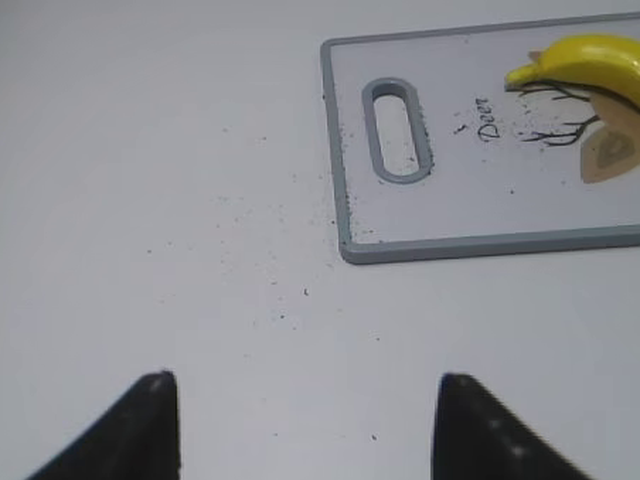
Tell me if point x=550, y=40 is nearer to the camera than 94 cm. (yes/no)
yes

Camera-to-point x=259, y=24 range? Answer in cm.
59.9

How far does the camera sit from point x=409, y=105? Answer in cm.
51.4

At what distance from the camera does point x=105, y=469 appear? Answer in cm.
8.5

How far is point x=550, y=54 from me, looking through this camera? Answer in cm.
50.9

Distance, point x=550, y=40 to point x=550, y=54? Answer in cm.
5.5

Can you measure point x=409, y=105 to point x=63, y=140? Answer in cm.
25.9

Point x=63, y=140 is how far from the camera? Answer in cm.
51.5

